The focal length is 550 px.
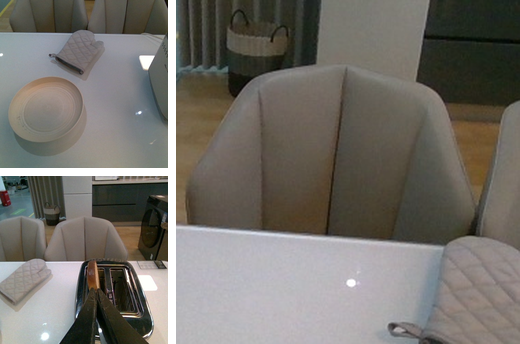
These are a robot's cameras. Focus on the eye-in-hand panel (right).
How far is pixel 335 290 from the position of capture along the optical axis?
26.70 inches

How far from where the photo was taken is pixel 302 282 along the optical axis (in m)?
0.684

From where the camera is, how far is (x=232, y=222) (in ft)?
2.869

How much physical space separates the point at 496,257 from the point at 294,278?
25.7 cm

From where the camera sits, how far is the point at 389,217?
37.76 inches

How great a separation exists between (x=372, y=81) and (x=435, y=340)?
47.5 centimetres

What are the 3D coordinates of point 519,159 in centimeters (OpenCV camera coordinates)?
(26.2, -1.7, 89.5)

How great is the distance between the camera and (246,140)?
2.839ft

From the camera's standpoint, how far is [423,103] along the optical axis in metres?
0.911

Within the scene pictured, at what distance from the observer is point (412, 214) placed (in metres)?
0.935

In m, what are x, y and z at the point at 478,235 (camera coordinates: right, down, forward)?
(0.194, 0.097, 0.853)

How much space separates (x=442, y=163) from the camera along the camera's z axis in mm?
892

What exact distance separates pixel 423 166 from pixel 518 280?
278 millimetres

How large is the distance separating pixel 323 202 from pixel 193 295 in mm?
354

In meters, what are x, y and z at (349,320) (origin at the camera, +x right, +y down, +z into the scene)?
(0.001, 0.171, 0.628)

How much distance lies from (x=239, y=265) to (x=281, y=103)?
0.292m

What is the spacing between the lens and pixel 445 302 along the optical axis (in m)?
0.622
